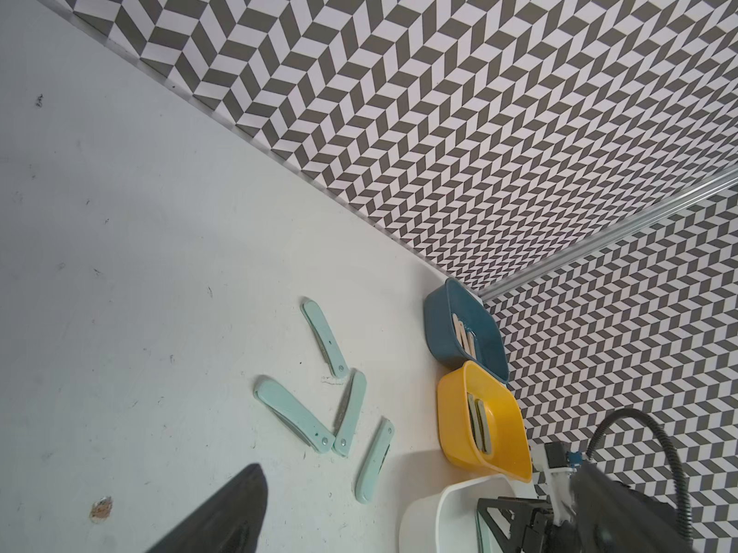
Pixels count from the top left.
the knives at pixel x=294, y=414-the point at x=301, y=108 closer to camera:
knives at pixel x=294, y=414
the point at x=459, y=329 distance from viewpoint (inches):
26.9
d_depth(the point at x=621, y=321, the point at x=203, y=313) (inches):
15.6
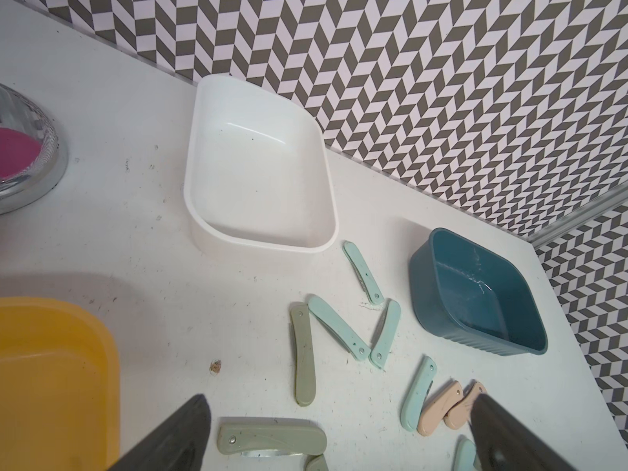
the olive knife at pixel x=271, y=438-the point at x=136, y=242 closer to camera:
olive knife at pixel x=271, y=438
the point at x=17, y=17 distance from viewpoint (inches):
14.3
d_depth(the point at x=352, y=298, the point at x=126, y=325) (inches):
4.8
